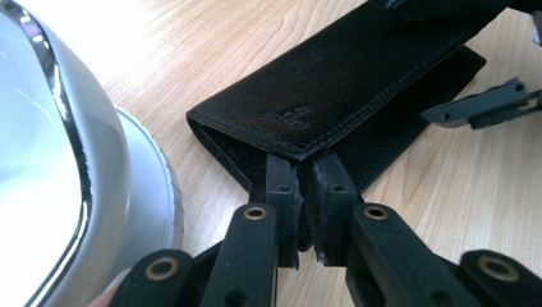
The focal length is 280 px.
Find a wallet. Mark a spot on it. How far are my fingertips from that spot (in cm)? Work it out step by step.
Where the fingertips would meet: at (294, 172), depth ≈ 11.4 cm
Wallet: at (335, 99), depth ≈ 11.3 cm
Forward = object depth - fingertip depth = 11.3 - 11.4 = -0.1 cm
Right of the fingertips ≈ 1.7 cm
Down from the fingertips ≈ -3.0 cm
Straight-line distance = √(forward² + right² + down²) = √((-0.1)² + 1.7² + (-3.0)²) = 3.4 cm
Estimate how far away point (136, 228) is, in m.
0.125
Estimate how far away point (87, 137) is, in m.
0.071
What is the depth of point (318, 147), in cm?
9.2
